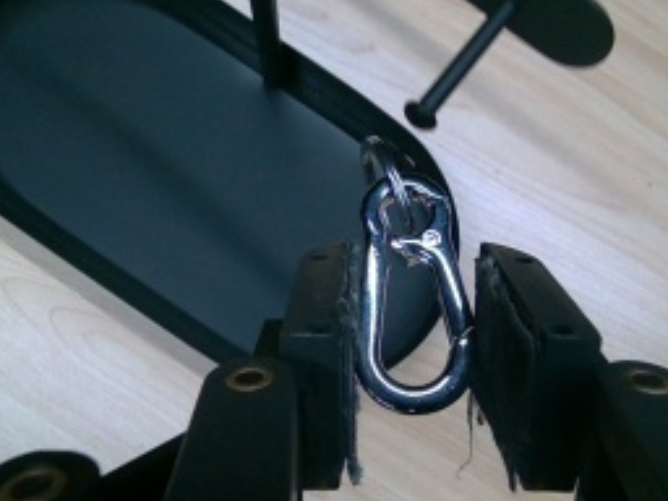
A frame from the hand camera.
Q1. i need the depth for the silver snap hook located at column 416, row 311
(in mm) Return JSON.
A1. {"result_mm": 308}

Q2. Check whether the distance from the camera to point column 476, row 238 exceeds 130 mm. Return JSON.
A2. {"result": true}

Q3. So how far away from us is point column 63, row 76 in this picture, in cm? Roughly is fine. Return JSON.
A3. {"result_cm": 32}

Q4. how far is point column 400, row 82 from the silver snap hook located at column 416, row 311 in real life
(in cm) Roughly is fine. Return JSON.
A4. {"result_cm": 14}

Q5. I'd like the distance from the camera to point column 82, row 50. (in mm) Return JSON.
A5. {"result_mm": 326}

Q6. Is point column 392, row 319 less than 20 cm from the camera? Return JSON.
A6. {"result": false}

